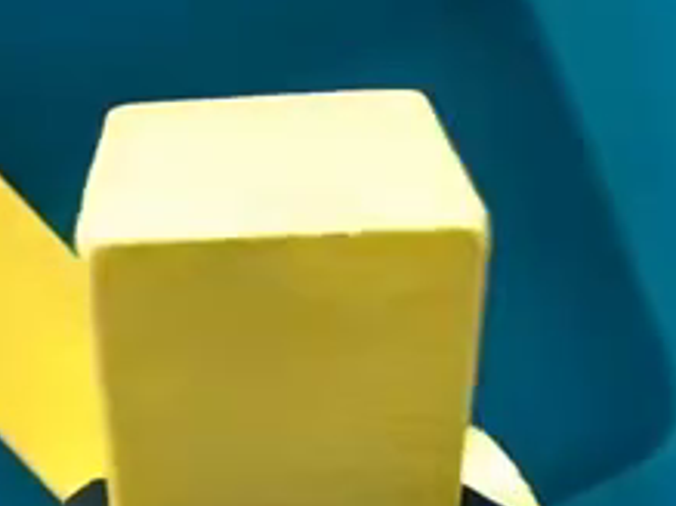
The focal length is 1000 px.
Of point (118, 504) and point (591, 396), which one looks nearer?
point (118, 504)

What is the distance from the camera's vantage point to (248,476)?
0.263 feet

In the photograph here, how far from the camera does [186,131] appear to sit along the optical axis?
0.292 ft

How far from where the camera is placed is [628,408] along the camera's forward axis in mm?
202

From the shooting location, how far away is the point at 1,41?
171 millimetres

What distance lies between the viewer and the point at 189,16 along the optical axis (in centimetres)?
17.9

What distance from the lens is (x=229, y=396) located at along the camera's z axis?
77 millimetres

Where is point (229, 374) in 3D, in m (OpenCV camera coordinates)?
(-0.008, 0.009, 0.076)

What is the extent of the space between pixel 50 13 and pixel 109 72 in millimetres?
14

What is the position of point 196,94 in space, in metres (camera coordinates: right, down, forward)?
(-0.026, -0.028, 0.180)

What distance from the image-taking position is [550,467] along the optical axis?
0.20 meters

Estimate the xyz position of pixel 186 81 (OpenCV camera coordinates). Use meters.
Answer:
(-0.027, -0.030, 0.179)

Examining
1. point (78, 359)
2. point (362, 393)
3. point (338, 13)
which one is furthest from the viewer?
point (338, 13)

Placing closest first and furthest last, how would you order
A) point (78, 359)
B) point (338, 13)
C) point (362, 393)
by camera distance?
point (362, 393), point (78, 359), point (338, 13)

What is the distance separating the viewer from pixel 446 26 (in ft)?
0.63

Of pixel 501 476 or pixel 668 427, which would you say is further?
pixel 668 427

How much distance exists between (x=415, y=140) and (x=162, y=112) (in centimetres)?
2.3

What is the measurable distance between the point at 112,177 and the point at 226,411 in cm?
2.1

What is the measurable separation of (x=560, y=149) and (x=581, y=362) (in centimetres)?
4.1

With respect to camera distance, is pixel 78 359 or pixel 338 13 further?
pixel 338 13

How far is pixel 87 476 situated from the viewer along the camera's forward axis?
156mm

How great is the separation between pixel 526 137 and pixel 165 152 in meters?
0.12

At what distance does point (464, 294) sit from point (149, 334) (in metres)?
0.02
